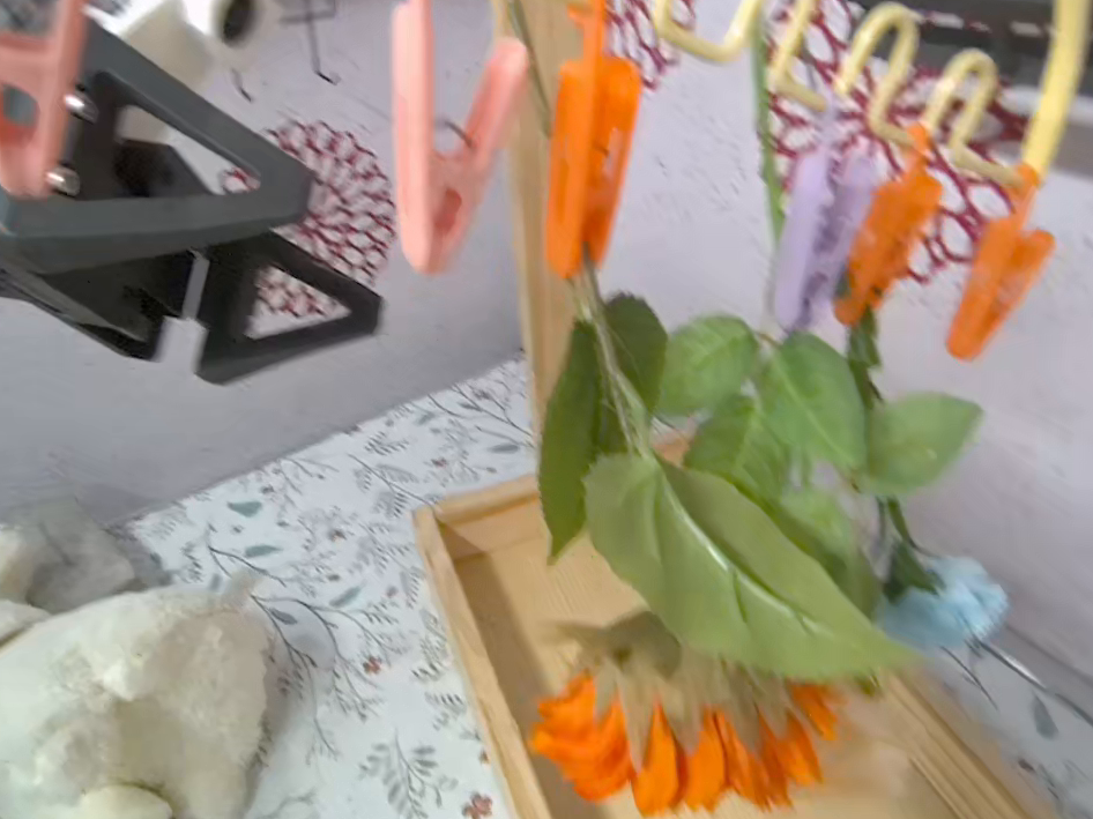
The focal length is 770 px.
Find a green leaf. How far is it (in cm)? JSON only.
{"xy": [690, 542], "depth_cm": 22.3}
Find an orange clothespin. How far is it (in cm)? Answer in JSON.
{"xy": [597, 84], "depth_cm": 20.6}
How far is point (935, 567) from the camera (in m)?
0.34
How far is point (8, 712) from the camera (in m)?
0.39
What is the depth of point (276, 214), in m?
0.23
